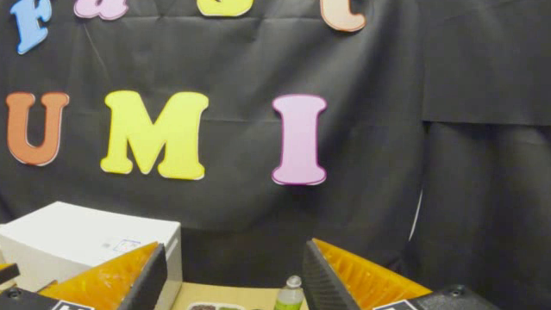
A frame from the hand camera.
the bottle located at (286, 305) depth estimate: 52.5 centimeters
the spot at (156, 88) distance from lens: 80.0 centimeters
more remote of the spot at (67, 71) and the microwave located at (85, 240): the spot at (67, 71)
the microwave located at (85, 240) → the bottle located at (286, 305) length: 47.6 centimeters
